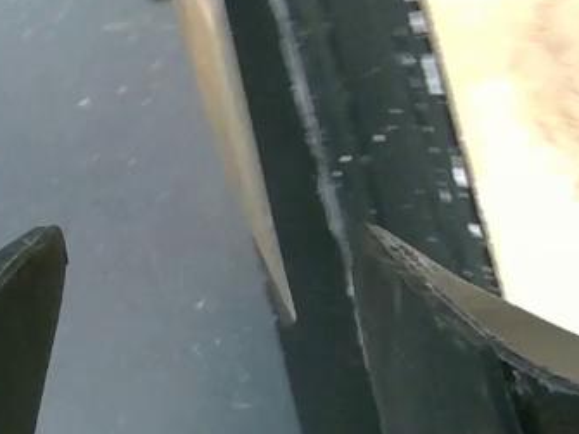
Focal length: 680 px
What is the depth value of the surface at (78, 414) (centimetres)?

44.6

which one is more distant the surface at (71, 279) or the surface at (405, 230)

surface at (71, 279)

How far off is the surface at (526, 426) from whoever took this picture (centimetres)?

7.3

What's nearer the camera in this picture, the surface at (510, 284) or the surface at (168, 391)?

surface at (510, 284)

